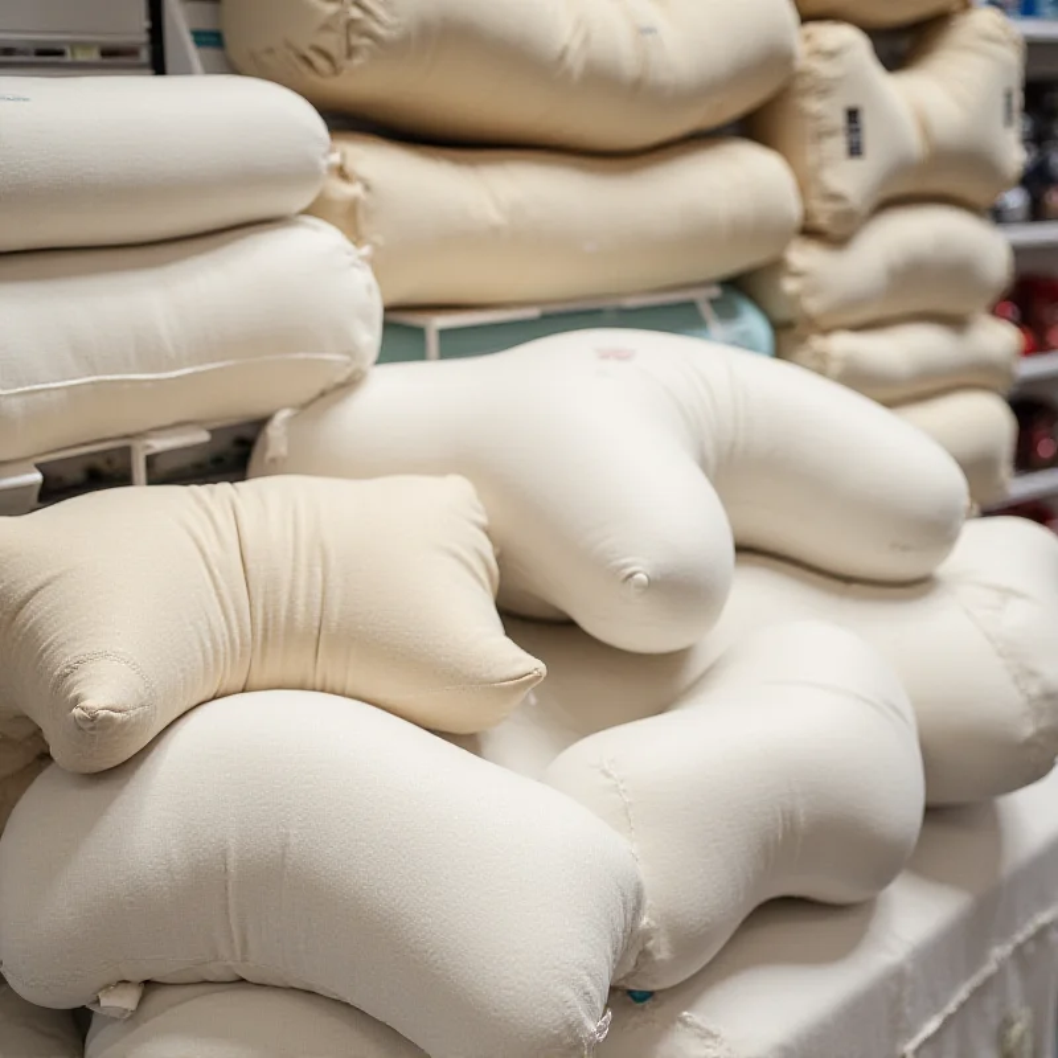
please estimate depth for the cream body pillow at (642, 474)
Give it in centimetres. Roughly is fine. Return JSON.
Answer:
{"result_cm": 184}
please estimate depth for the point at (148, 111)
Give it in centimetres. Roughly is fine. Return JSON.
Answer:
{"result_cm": 176}
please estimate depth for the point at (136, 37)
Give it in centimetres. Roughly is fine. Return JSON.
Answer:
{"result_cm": 194}
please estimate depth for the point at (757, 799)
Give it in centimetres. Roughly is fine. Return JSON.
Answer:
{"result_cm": 172}
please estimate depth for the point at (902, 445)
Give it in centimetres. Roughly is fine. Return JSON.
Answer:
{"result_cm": 206}
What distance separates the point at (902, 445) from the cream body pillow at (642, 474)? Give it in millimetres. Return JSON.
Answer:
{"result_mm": 360}
